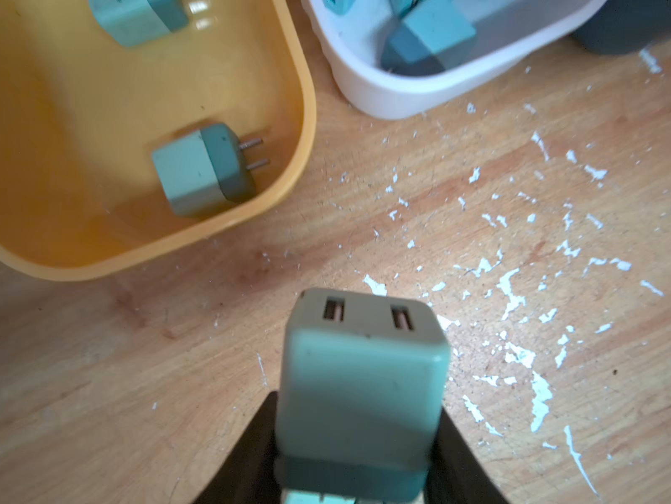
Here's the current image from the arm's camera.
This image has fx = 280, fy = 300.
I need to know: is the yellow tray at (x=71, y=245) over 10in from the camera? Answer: No
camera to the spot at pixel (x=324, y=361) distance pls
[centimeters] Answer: 6.5cm
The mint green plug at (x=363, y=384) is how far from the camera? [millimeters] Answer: 66mm
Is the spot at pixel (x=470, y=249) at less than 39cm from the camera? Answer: Yes
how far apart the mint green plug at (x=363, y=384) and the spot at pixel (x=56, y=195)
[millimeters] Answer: 204mm
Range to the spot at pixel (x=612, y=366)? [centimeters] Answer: 19.6cm
